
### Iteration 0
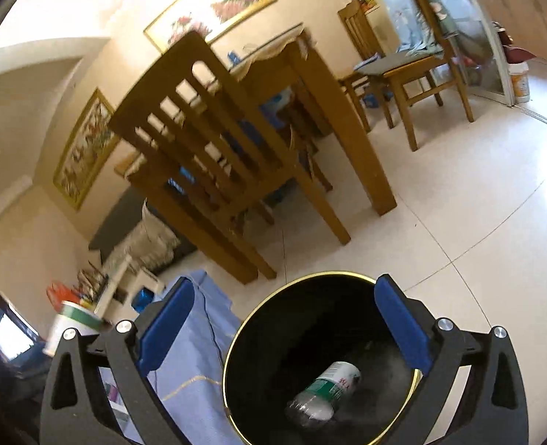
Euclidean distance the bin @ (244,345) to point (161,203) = 28.0 in
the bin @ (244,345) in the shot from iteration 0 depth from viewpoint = 11.8 in
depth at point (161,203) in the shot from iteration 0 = 32.6 in

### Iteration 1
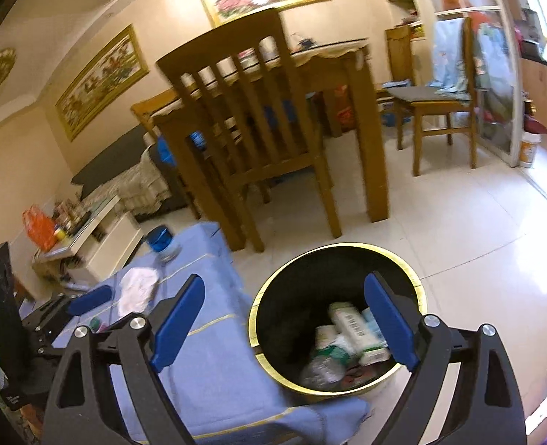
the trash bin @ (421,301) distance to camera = 9.5 in

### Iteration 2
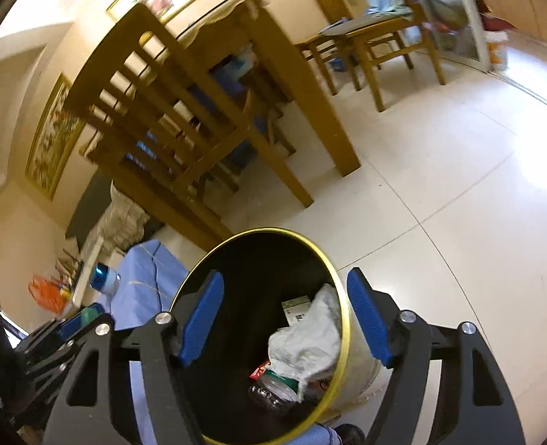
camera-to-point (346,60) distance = 43.4 in

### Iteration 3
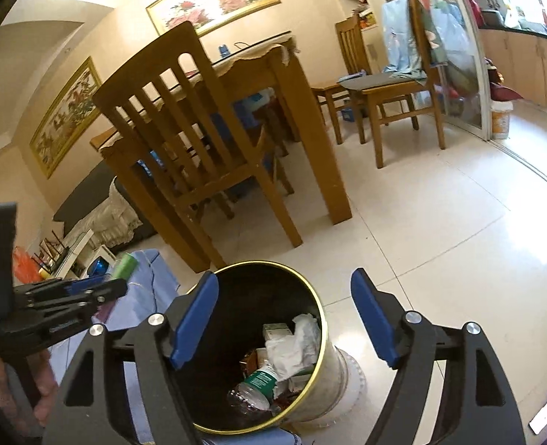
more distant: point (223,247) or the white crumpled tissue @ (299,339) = point (223,247)
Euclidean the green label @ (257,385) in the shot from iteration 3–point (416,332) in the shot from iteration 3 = 12.5 in
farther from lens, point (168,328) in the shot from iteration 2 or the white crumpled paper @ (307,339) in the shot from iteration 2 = the white crumpled paper @ (307,339) in the shot from iteration 2
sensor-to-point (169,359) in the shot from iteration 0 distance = 12.3 in
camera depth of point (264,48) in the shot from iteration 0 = 20.6 in
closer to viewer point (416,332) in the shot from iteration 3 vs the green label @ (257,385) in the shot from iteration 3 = point (416,332) in the shot from iteration 3
